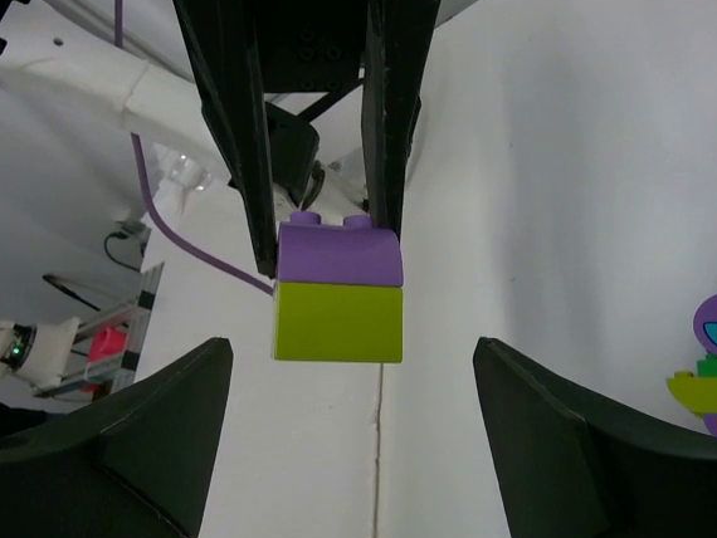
1. How far would I have to move to get from point x=379, y=81 to point x=419, y=161 in a straight line? Use mm.
401
2. How far is point x=638, y=9 from point x=199, y=387? Use mm.
477
3. How far from the camera would you say point x=638, y=9 is? Use mm.
418
4. Say whether point x=419, y=161 is located less than 700mm from the camera that shot this. Answer yes or no.
Yes.
5. If I drew a straight line from point x=30, y=68 to point x=508, y=414, how long would it be? Use mm.
414
6. Which of these is closer to the viewer: point x=508, y=414 or point x=379, y=81?
point x=508, y=414
7. Compute the depth of point x=92, y=282 in camera coordinates. Use mm.
1649
